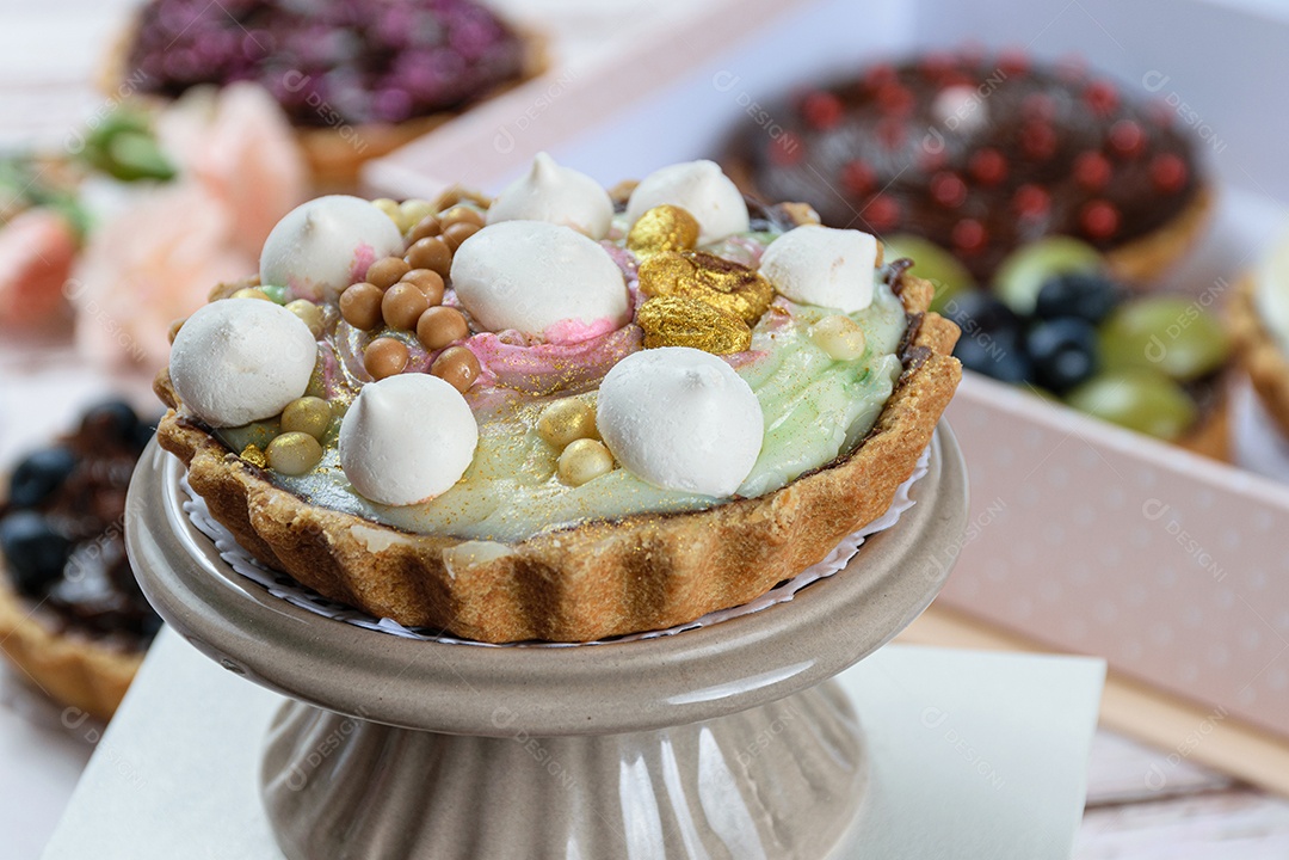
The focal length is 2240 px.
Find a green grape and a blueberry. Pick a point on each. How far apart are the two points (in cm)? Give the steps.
Green grape: at (1138, 403), depth ≈ 38.0 cm
Blueberry: at (1078, 296), depth ≈ 40.0 cm
Difference across the image ≈ 2.0 cm
Depth difference = 40.0 - 38.0 = 2.0 cm
Distance = √(difference across the image² + depth difference²) = √(2.0² + 2.0²) = 2.8 cm
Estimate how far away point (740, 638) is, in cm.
19.2
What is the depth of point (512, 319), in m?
0.202
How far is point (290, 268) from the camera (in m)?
0.213
